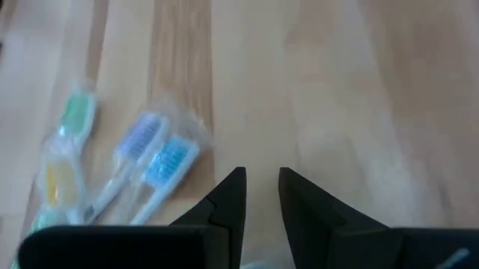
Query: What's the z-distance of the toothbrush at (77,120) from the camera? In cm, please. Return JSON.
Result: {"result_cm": 16.3}
